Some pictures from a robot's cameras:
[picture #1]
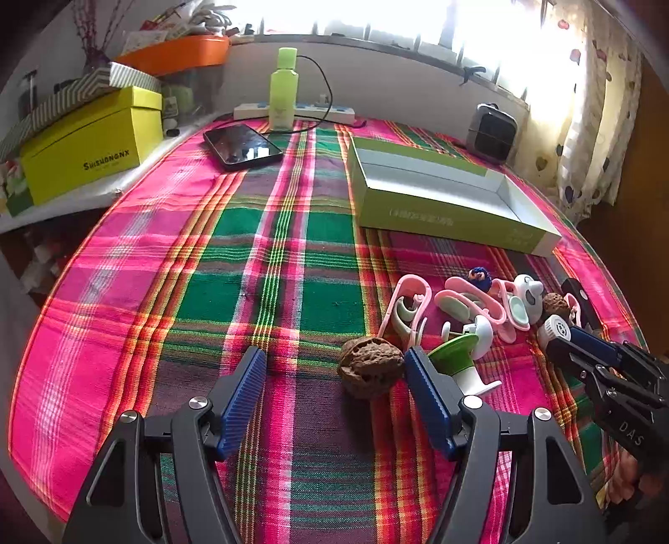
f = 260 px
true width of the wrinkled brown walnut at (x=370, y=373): 0.030 metres.
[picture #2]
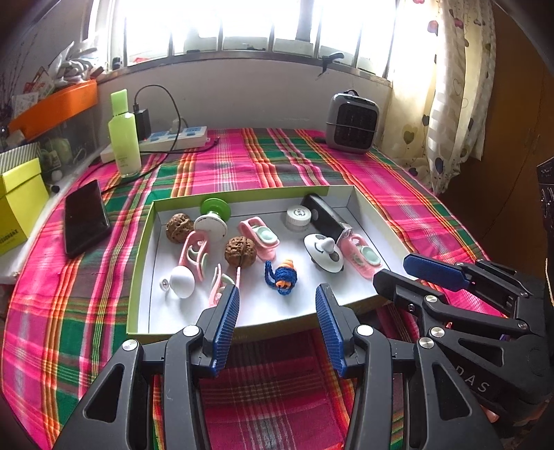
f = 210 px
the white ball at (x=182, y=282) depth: 0.152 metres.
